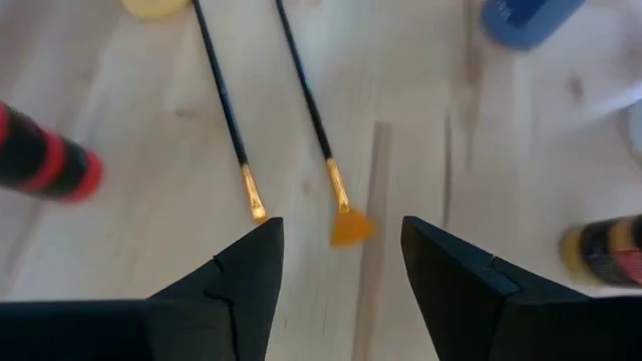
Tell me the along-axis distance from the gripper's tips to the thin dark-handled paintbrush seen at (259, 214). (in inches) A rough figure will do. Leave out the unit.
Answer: 3
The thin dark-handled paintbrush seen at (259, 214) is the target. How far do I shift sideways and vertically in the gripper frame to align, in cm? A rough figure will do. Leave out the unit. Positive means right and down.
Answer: [-4, 3]
